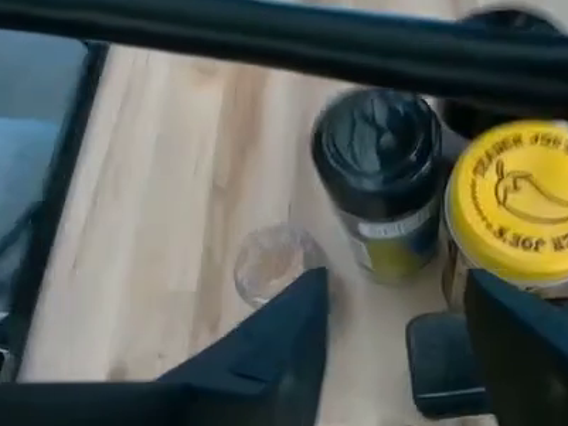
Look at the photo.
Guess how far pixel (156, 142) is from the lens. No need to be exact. 32 centimetres
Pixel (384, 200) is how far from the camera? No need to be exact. 14 centimetres
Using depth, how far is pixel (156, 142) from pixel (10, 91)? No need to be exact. 14 centimetres
